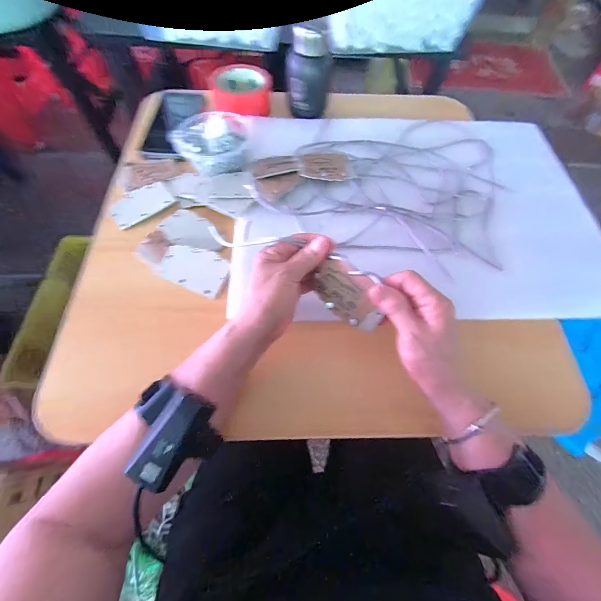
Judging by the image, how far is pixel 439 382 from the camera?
26.3 centimetres

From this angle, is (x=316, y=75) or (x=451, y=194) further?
(x=316, y=75)

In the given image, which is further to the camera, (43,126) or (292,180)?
(43,126)

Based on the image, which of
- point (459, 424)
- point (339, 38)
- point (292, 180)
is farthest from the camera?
point (339, 38)

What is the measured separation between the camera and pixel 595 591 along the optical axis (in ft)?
0.73

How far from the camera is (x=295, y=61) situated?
46.6 centimetres

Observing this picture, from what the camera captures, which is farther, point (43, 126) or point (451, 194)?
point (43, 126)

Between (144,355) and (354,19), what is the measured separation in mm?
749

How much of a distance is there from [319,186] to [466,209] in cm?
21.3

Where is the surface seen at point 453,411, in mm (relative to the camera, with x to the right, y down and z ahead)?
(136, 98, 266)

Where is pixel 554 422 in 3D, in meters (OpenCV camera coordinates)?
(0.306, 0.146, 0.360)

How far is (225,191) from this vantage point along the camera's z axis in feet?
1.41

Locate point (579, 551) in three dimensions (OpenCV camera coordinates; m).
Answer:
(0.219, 0.197, 0.235)

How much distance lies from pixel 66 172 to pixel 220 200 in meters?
1.37

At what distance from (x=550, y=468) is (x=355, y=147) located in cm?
74.4

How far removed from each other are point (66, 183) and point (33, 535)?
159.1 centimetres

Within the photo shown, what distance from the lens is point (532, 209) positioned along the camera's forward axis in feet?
1.63

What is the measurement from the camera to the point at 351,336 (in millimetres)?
332

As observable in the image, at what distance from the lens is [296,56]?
46.3cm

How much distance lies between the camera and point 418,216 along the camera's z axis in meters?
0.42

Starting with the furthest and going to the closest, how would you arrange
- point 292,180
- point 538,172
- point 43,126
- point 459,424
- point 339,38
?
point 43,126
point 339,38
point 538,172
point 292,180
point 459,424

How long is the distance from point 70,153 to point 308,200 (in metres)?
1.47

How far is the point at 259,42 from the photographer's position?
575mm
